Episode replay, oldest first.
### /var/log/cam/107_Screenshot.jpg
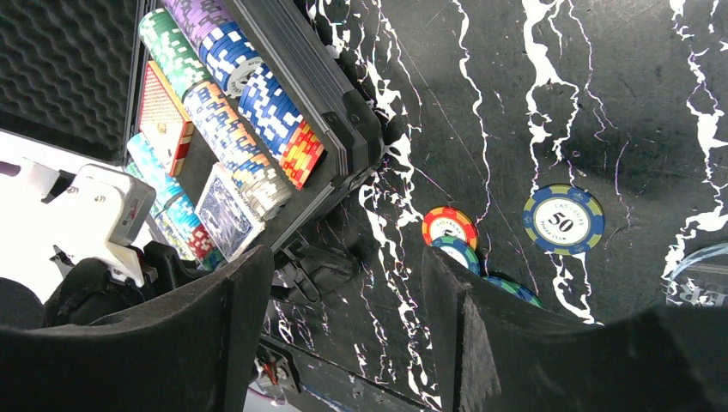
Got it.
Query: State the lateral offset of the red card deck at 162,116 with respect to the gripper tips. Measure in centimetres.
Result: left 16.8 cm
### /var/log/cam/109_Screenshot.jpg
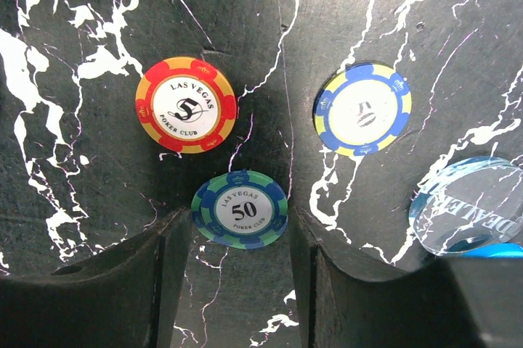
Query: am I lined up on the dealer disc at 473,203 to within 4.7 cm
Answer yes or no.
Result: no
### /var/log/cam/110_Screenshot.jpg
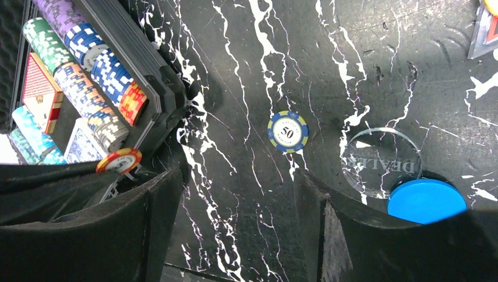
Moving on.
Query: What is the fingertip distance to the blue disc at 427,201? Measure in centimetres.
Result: about 14.4 cm
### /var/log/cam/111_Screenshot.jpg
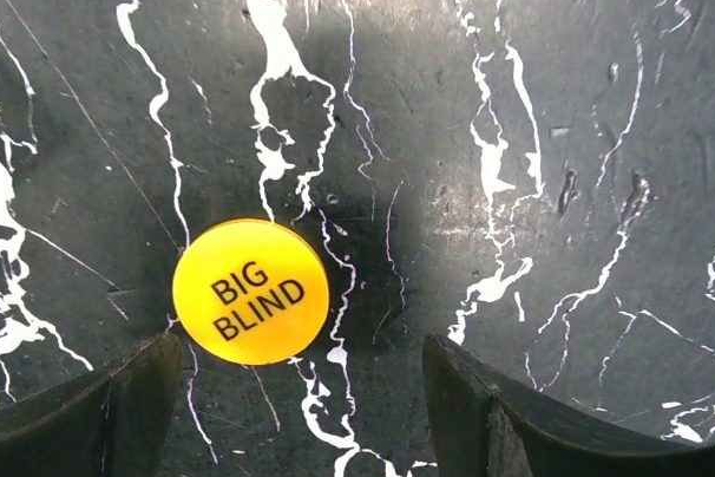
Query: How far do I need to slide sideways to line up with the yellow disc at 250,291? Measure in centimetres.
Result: left 1.6 cm
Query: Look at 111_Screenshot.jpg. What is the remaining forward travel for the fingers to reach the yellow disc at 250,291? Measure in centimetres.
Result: about 2.1 cm
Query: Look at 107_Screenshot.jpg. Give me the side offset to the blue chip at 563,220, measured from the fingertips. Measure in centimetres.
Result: right 11.4 cm
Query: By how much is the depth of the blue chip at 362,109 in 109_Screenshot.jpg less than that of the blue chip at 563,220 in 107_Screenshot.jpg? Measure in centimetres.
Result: 6.8 cm
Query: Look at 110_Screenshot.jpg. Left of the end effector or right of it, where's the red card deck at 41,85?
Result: left
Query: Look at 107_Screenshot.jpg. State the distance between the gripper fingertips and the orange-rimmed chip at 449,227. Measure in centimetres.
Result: about 11.5 cm
